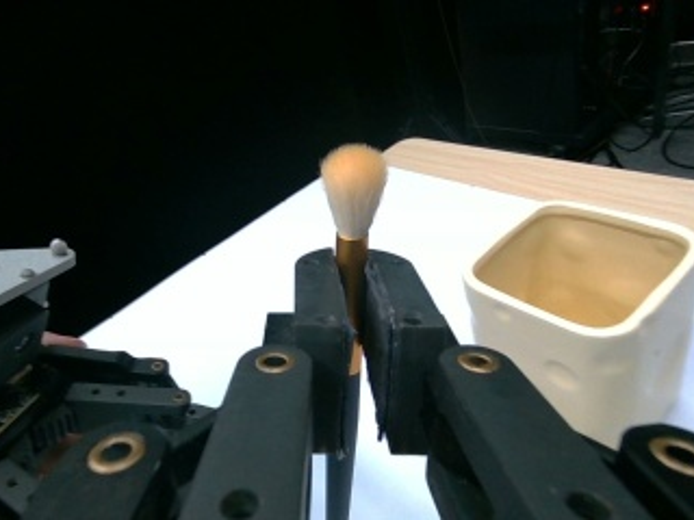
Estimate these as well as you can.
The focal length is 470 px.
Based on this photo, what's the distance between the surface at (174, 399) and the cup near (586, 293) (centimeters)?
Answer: About 23 centimeters, straight-line.
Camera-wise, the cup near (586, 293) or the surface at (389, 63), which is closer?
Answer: The cup near (586, 293), by the look of it.
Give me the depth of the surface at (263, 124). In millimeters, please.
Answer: About 1372 millimeters from the camera.
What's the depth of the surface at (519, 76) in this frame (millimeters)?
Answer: It's 1581 millimeters away.
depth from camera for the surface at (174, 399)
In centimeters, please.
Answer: It's roughly 18 centimeters from the lens.
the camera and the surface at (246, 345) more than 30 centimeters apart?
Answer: yes
